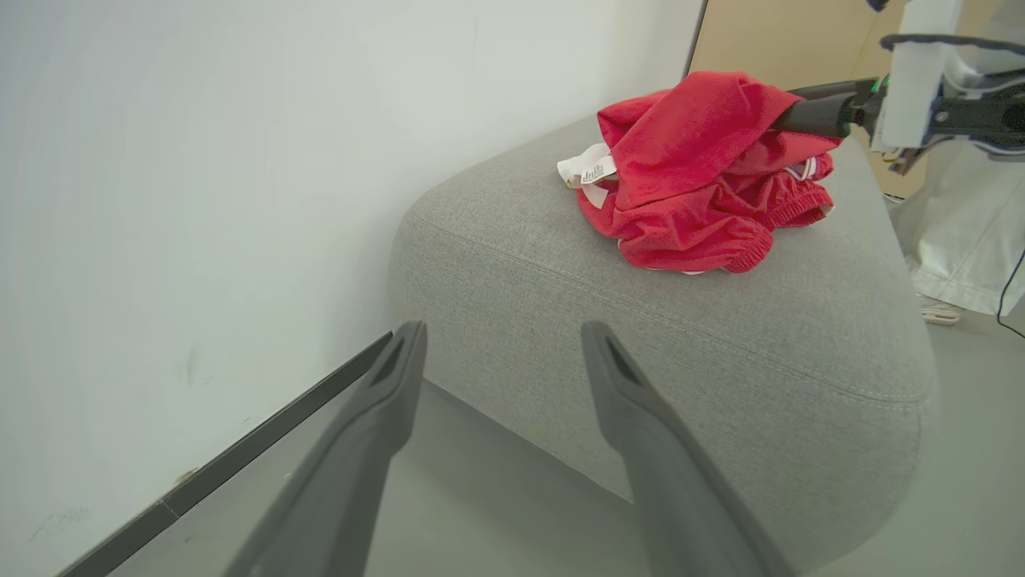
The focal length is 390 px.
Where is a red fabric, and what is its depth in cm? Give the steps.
Position in the image: (702, 197)
Opposite edges: (698, 271), (717, 72)
Apparent size = √((717 − 698)² + (271 − 72)²) = 200 px
Real size ≈ 14.9 cm
Distance = focal length × real size / apparent size = 390 × 14.9 / 200 = 29.1 cm
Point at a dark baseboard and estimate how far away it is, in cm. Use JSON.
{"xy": [190, 491], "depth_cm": 49.4}
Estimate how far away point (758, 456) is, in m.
0.31
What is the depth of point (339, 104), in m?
0.46
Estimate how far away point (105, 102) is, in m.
0.29
